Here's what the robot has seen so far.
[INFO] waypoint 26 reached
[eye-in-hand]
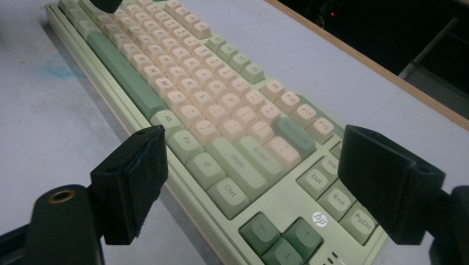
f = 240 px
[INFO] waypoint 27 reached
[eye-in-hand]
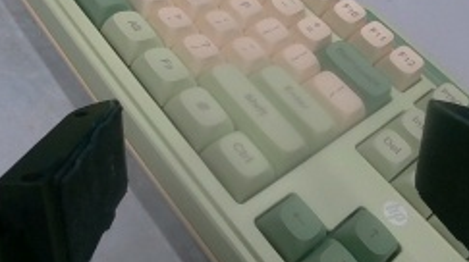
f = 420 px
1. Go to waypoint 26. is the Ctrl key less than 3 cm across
Yes.
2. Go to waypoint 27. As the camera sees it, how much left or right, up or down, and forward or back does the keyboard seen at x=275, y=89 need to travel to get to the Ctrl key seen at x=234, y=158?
Left: 1.6 cm, down: 2.5 cm and back: 2.5 cm.
